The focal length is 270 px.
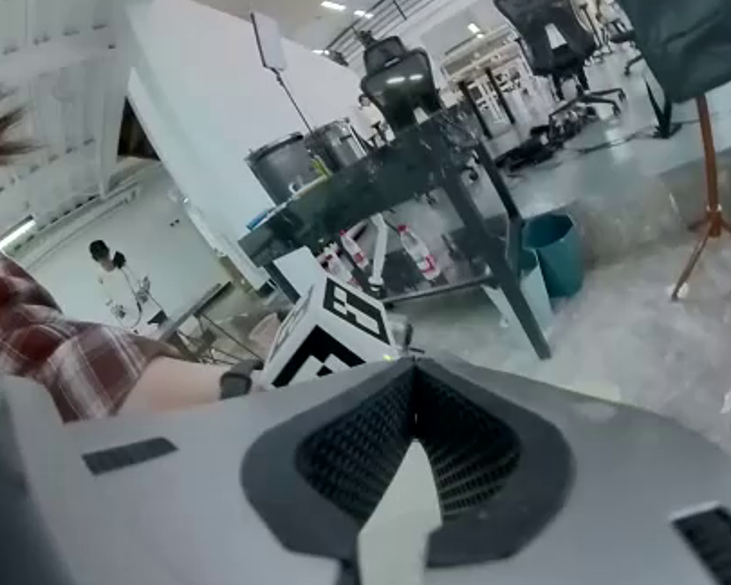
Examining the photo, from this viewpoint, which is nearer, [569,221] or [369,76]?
[569,221]

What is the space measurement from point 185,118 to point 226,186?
505mm

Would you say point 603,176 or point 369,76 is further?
point 369,76

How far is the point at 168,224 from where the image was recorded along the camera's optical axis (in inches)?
157.11

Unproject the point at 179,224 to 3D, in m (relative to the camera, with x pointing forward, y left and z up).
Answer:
(4.113, 3.112, 0.966)

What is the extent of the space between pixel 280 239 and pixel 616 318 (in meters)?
1.269

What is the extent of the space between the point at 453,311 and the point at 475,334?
0.235 meters

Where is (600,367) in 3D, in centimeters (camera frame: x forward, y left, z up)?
(69.4, -73.1, -28.5)

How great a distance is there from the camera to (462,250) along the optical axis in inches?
40.59

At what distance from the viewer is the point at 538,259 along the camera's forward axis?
2.871 ft

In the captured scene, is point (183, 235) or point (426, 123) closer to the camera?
point (426, 123)

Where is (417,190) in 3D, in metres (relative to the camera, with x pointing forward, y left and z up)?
(0.609, -0.122, 0.243)

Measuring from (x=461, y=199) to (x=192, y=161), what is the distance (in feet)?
5.521

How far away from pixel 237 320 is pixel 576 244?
2.834 metres

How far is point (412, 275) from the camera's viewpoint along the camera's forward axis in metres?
1.127

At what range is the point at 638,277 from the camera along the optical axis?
75.2cm

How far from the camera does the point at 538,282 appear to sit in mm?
833

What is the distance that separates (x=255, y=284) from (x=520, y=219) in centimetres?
235.3

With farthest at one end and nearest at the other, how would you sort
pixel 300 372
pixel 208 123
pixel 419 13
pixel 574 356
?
pixel 419 13 > pixel 208 123 > pixel 574 356 > pixel 300 372

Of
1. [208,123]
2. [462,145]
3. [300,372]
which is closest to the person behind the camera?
[300,372]

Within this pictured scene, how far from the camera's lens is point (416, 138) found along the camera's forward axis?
1.702 feet

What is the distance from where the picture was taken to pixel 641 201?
689mm

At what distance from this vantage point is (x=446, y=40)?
174.90 inches
